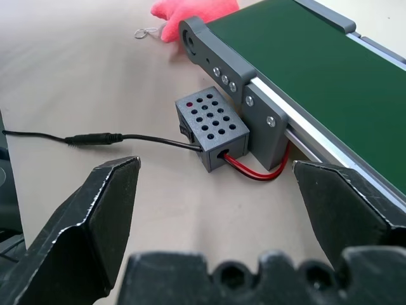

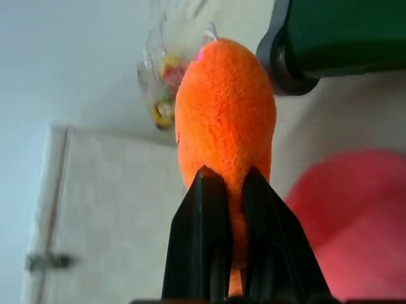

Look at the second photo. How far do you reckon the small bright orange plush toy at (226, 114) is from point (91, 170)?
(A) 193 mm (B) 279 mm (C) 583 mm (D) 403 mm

(B) 279 mm

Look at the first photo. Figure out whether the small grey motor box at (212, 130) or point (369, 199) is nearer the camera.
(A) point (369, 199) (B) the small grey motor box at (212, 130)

(A) point (369, 199)

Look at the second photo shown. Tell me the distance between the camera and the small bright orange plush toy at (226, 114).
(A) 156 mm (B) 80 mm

(B) 80 mm

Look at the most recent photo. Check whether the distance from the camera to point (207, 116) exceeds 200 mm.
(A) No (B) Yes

(A) No

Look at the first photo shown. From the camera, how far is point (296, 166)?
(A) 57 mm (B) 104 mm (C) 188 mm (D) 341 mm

(B) 104 mm

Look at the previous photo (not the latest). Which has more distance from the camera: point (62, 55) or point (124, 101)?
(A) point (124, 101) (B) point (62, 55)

(B) point (62, 55)

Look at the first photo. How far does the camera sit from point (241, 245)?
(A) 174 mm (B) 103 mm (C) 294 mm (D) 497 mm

(A) 174 mm

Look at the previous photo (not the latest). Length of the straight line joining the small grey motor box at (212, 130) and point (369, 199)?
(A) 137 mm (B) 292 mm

(A) 137 mm

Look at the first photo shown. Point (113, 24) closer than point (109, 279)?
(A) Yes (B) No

(B) No

